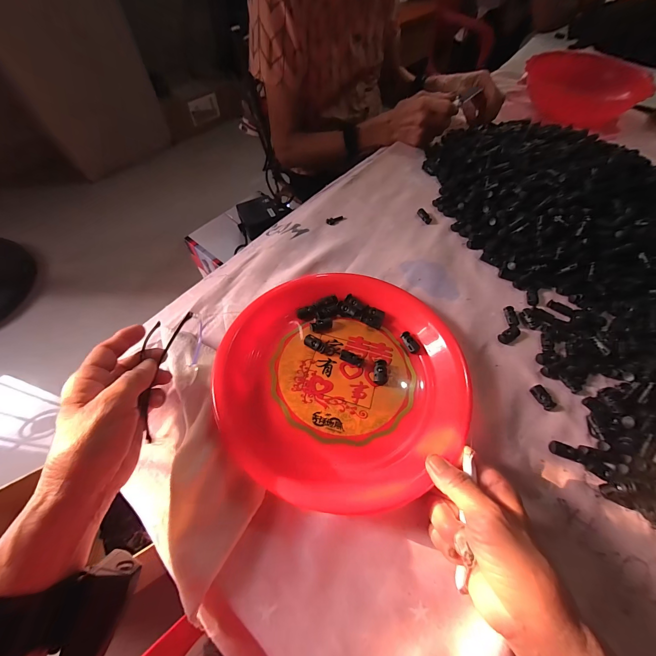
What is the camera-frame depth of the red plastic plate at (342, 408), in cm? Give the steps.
Edges: (211, 393), (472, 393)
Real span across the line of sight ≈ 27.9 cm
Span in the image = 472 - 211 = 261 px
Focal length ≈ 300 px
Distance = focal length × real span / span in the image = 300 × 27.9 / 261 = 32.1 cm
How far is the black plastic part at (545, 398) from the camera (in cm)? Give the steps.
Edges: (534, 385), (555, 411)
Real span across the line of sight ≈ 3.7 cm
Span in the image = √((555 - 534)² + (411 - 385)²) = 33 px
Distance = focal length × real span / span in the image = 300 × 3.7 / 33 = 33.6 cm
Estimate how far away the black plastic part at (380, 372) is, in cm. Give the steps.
Edges: (381, 359), (380, 385)
Real span across the line of sight ≈ 2.9 cm
Span in the image = √((381 - 380)² + (385 - 359)²) = 26 px
Distance = focal length × real span / span in the image = 300 × 2.9 / 26 = 33.5 cm
